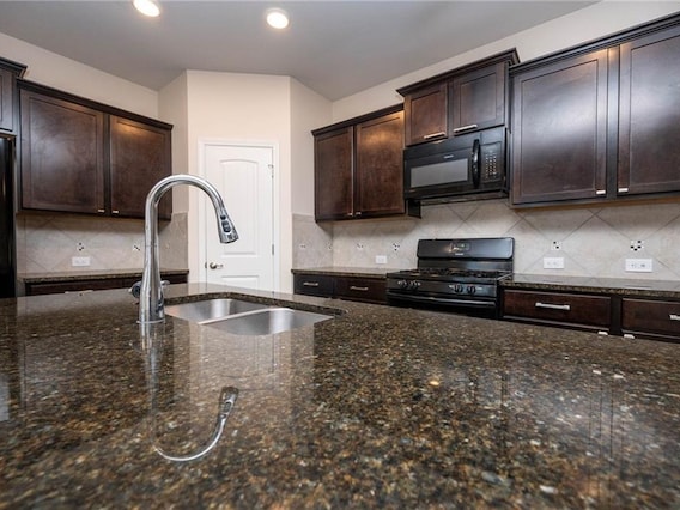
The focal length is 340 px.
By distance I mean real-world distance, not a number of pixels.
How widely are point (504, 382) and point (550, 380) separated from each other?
0.08m

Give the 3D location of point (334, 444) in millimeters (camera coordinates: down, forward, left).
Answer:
(199, 355, 6)

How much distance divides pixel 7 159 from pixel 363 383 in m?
2.89

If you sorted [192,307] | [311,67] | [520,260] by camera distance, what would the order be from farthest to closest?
[311,67] > [520,260] > [192,307]

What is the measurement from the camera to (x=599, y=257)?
2.31 metres

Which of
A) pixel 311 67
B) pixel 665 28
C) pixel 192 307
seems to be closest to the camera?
pixel 192 307

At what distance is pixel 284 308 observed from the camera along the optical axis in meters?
1.35

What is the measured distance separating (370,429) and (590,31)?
3.19 meters

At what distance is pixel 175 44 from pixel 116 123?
34.8 inches

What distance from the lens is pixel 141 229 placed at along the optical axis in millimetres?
3517

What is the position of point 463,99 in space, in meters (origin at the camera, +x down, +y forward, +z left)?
(-1.16, 2.52, -0.93)

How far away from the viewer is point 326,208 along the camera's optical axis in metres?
3.52

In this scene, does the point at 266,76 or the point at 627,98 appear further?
the point at 266,76

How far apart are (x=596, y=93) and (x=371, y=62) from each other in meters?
1.82

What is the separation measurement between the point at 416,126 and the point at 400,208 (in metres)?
0.69

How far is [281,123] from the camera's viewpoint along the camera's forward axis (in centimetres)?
336

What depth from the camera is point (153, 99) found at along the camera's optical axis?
3.59 meters

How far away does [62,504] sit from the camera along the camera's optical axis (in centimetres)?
27

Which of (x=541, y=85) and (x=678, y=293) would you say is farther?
(x=541, y=85)

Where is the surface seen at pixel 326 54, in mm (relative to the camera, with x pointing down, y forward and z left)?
(-1765, 2969, 121)

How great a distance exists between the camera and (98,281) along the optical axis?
2696 millimetres

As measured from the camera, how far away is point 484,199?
275 cm

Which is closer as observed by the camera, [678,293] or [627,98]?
[678,293]
